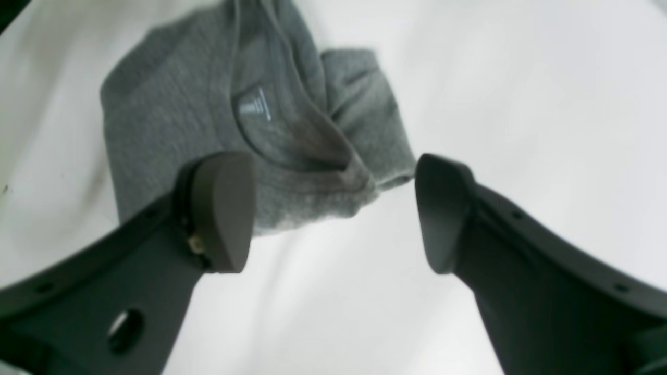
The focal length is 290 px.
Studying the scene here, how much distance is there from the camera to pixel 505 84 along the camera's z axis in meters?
0.264
